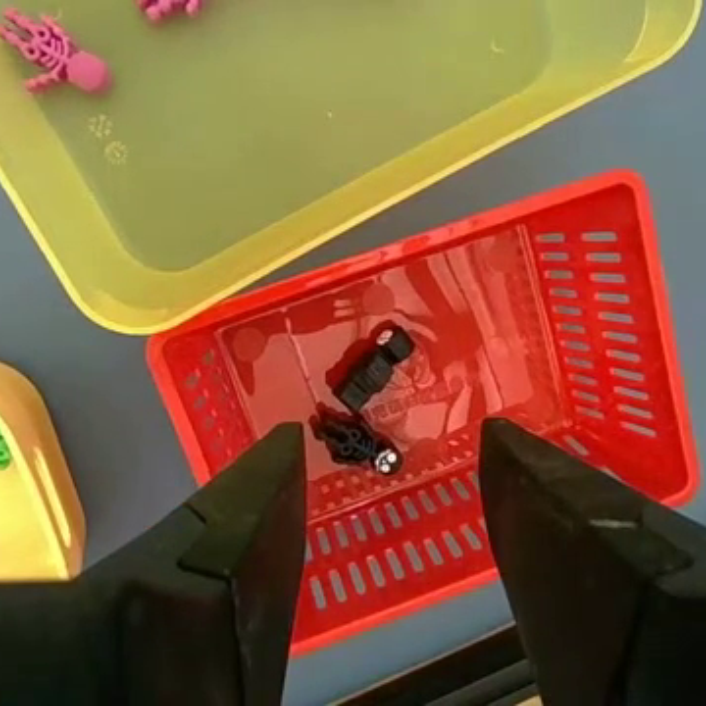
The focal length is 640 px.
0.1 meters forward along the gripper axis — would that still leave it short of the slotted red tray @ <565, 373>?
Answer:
Yes.
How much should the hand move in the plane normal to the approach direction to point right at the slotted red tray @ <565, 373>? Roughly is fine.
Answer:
0.08 meters right; 0.04 meters down.
